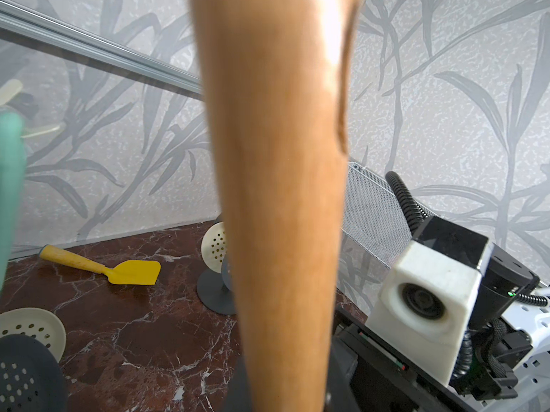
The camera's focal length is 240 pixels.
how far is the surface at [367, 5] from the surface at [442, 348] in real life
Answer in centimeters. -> around 94.5 cm
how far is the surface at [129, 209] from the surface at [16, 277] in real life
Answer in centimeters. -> around 22.7 cm
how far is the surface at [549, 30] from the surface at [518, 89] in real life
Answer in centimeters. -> around 12.4 cm
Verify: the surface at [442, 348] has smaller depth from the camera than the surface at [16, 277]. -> yes
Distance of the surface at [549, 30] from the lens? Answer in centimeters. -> around 50.3 cm
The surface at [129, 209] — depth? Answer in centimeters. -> around 64.3 cm
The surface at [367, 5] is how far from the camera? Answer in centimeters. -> around 74.0 cm
